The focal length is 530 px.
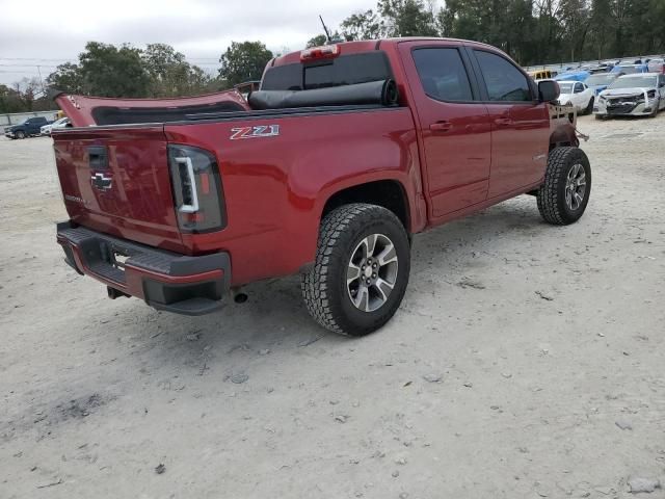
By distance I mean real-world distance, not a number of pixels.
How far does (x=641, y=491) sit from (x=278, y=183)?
85.2 inches

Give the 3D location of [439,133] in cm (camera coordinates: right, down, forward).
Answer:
(78, -85, 392)

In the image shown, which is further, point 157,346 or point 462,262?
point 462,262

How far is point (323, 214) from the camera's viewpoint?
3479 mm

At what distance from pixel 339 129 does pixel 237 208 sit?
2.82 ft

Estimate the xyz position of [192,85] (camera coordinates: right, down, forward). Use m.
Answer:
(-13.70, -16.05, 52.38)

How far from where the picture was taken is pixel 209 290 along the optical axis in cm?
279

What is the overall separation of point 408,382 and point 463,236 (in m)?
3.04

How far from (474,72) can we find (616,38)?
69.1 metres

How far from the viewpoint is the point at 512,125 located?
4.75 meters

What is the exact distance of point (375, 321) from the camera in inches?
140

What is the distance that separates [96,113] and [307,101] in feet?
5.59

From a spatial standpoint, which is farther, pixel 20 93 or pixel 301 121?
pixel 20 93

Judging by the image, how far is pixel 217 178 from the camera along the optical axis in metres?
2.67

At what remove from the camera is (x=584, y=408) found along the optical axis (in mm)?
2662

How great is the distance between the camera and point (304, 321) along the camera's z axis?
3.93 metres

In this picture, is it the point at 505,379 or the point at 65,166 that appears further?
the point at 65,166

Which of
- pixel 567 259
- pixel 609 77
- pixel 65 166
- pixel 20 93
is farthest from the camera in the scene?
pixel 20 93

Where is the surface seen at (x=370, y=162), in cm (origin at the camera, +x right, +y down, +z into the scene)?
(24, -55, 339)

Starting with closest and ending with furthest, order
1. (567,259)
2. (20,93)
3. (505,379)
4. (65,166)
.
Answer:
(505,379)
(65,166)
(567,259)
(20,93)

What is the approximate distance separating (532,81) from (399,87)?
6.81 ft

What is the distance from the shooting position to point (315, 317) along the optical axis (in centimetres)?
339

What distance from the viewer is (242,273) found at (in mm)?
2932
